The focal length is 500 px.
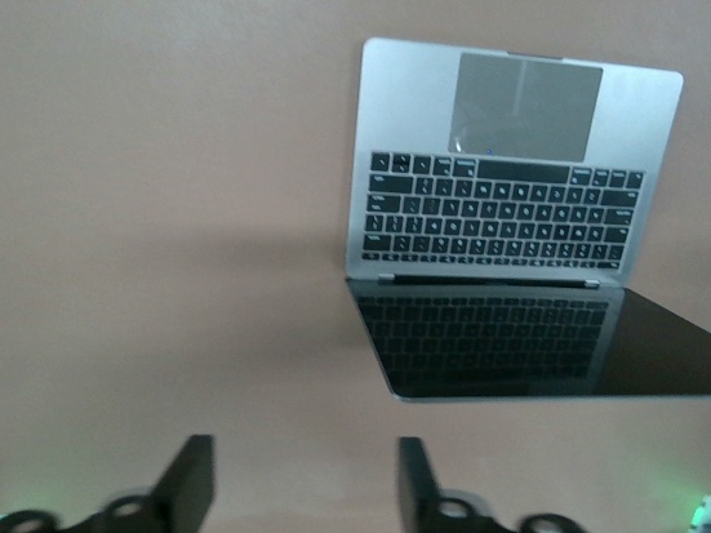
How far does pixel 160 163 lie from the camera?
41.8 cm

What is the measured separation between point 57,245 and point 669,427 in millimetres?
697

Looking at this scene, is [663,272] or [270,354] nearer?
[270,354]

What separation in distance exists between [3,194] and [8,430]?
23.1 cm

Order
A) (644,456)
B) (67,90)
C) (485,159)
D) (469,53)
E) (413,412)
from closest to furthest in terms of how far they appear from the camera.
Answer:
(67,90) < (469,53) < (485,159) < (413,412) < (644,456)

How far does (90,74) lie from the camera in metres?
0.39

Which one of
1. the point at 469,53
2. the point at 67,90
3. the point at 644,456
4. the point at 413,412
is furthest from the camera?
the point at 644,456

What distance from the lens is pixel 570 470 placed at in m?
0.60

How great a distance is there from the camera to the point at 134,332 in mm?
458

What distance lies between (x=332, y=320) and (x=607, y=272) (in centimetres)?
28.8

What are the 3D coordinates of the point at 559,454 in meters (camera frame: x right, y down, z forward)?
(0.239, 0.222, 0.592)

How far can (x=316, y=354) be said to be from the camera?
0.50m

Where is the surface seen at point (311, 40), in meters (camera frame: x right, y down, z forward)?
(-0.036, -0.186, 0.411)

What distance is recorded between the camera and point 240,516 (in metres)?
0.54

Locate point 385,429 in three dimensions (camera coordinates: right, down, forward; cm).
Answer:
(3.2, 17.5, 53.8)

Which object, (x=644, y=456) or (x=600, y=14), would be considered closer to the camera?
(x=600, y=14)

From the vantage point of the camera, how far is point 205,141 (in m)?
0.42

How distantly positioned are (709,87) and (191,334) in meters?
0.54

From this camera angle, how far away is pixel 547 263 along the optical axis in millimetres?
507

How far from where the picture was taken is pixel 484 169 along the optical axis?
18.30 inches

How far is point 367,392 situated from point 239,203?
0.23m

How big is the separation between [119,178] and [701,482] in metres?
0.77
